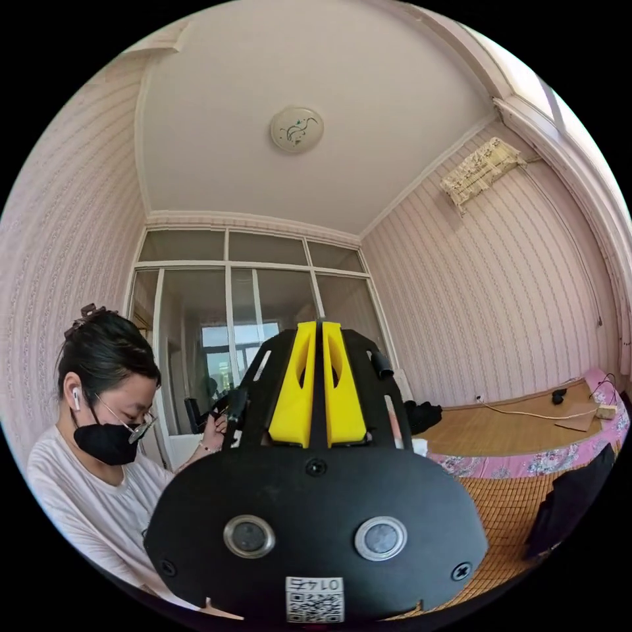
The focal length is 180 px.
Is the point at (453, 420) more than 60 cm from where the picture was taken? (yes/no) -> Yes
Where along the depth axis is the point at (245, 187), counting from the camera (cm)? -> Around 149.5 cm.
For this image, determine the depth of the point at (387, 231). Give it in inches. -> Maybe 86.5 in.
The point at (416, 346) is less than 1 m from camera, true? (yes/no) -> No
